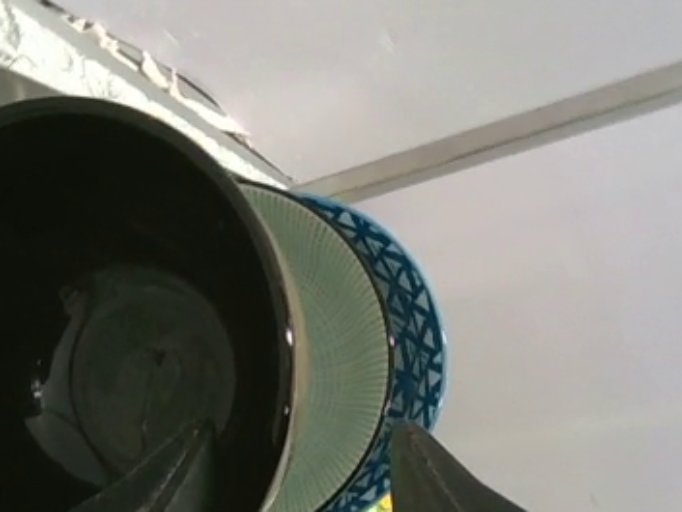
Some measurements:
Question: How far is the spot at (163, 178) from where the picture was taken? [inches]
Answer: 6.3

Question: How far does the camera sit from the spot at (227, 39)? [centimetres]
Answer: 48.4

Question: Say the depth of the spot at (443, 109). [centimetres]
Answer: 60.2

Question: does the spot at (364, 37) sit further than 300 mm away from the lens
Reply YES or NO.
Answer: YES

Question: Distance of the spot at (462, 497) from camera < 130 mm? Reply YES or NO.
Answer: YES

